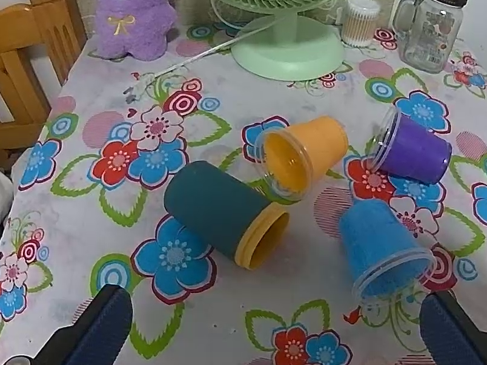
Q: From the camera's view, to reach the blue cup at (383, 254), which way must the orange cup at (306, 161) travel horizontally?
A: right
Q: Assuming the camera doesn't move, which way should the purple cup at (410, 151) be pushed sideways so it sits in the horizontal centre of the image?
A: left
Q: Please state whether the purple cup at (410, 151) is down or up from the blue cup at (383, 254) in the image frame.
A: up
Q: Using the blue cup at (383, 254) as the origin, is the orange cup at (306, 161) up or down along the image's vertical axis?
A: up
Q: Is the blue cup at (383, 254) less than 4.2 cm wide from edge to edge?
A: no
